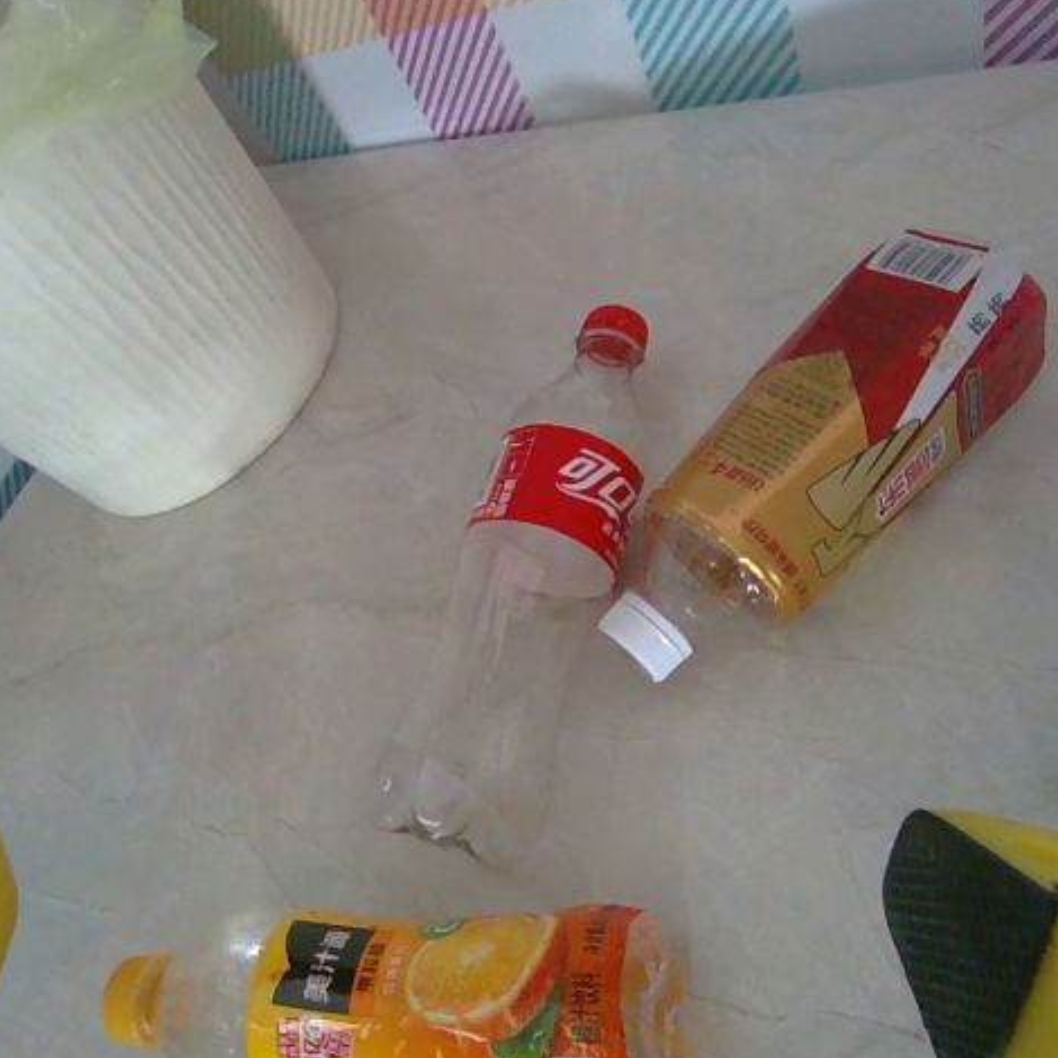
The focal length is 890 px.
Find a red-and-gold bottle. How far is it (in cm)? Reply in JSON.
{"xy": [852, 437], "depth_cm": 28.5}
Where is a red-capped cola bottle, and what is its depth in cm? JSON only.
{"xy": [536, 595], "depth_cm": 32.6}
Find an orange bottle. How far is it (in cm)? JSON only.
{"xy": [446, 998], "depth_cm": 25.0}
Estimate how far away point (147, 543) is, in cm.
54.2
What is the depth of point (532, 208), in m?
0.539
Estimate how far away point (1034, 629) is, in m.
0.284
